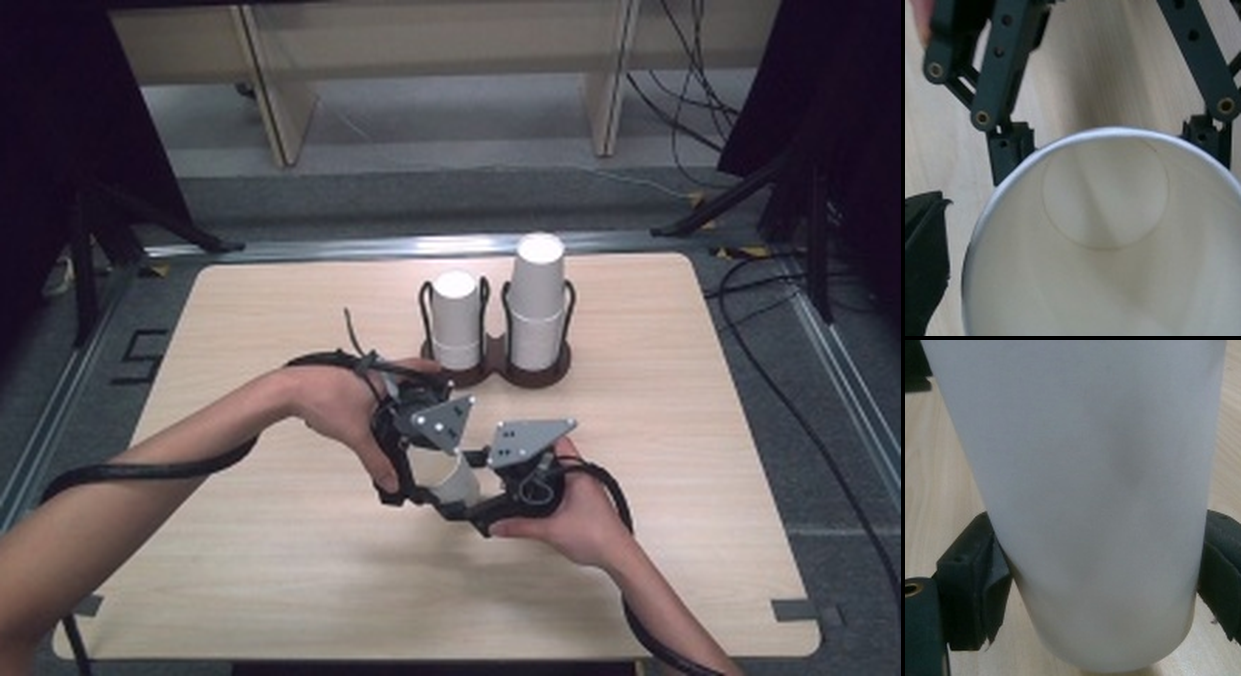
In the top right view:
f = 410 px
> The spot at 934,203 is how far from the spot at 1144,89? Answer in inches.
Roughly 5.9 in.
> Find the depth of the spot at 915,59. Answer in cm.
23.6 cm or so.
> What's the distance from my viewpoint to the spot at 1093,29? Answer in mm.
About 220 mm from the camera.
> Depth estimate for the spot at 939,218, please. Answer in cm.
It's roughly 8.8 cm from the lens.
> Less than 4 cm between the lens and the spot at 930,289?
Nope.
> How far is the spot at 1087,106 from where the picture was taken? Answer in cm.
About 21.7 cm from the camera.
